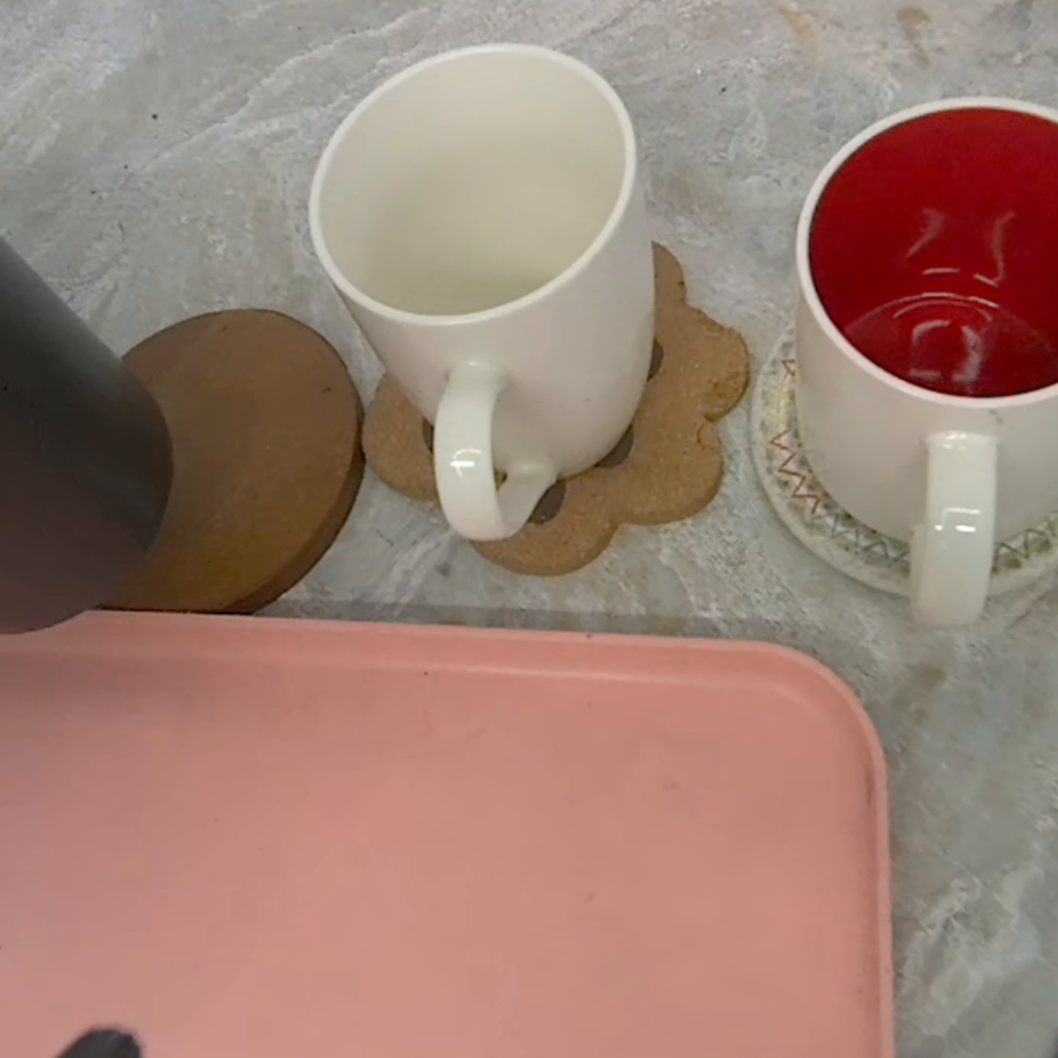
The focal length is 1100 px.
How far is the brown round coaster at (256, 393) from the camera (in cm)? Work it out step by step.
True size ≈ 10.3 cm
Edges: (228, 611), (250, 310)
Size in the image = √((250 - 228)² + (611 - 310)²) = 302 px
Distance from the camera = focal length · true size / size in the image = 1100 · 10.3 / 302 = 37.5 cm
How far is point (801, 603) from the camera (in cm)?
31.9
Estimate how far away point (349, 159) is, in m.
0.28
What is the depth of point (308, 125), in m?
0.44
